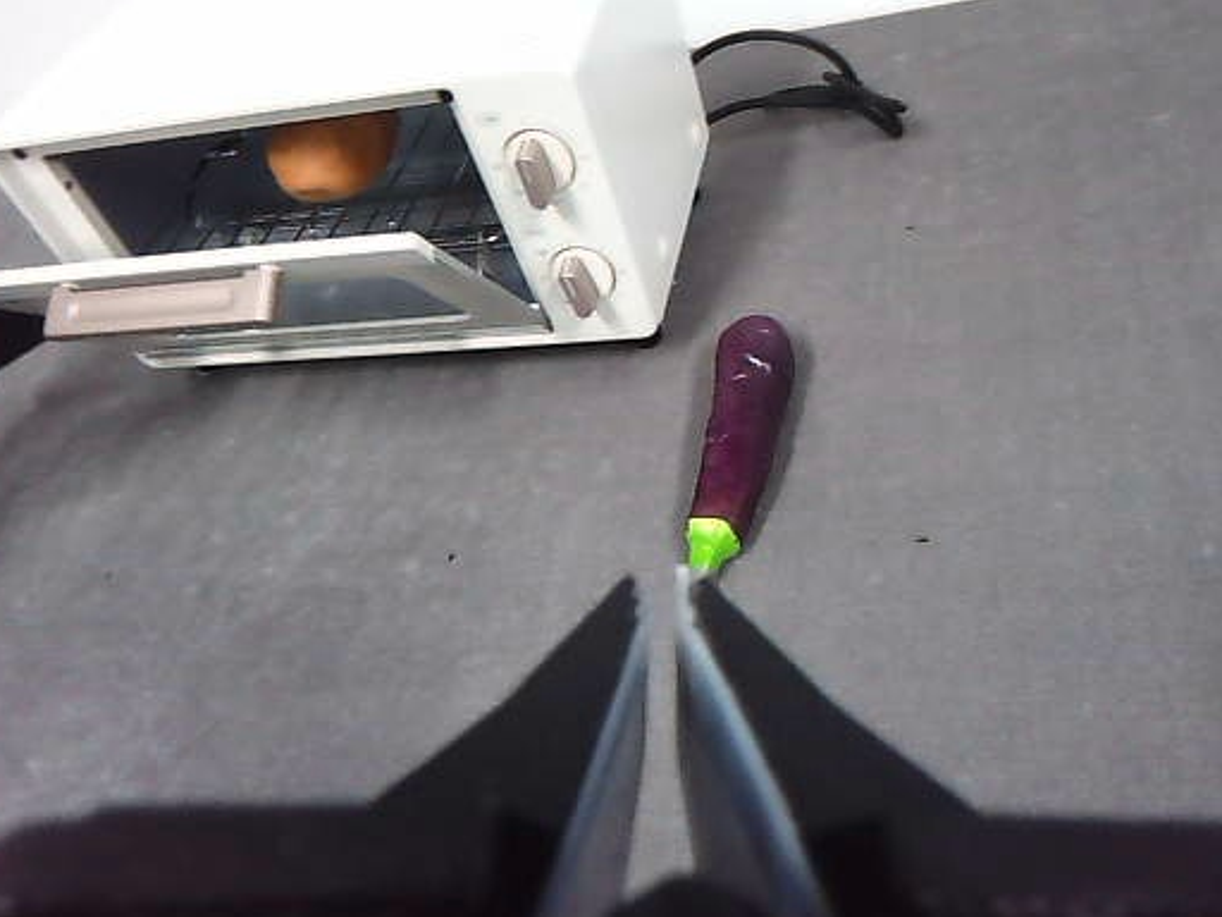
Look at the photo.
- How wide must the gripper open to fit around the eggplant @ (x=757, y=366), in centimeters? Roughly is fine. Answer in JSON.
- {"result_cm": 4}
